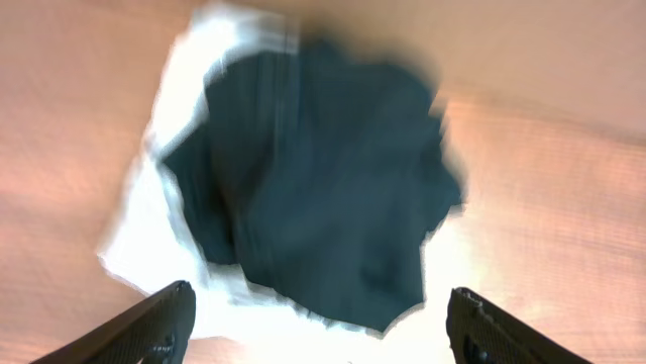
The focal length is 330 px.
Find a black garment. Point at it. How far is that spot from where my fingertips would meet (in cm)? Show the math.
Where the fingertips would meet: at (320, 299), depth ≈ 9.5 cm
Black garment: at (319, 187), depth ≈ 23.6 cm
Forward = object depth - fingertip depth = 23.6 - 9.5 = 14.1 cm
Right of the fingertips ≈ -0.2 cm
Down from the fingertips ≈ -3.0 cm
Distance = sqrt(forward^2 + right^2 + down^2) = sqrt(14.1^2 + (-0.2)^2 + (-3.0)^2) = 14.4 cm
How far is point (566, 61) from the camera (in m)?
0.328
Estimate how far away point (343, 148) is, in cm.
24.5
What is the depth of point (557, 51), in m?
0.317
